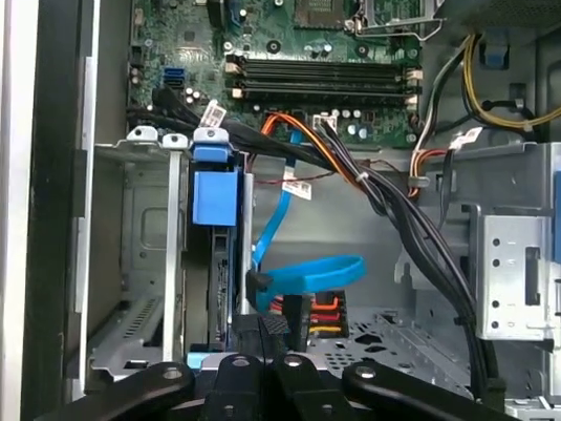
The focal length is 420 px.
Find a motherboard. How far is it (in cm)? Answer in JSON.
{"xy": [263, 16], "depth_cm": 35.1}
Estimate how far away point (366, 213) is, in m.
0.365
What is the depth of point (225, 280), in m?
0.212
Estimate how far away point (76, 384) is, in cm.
19.3
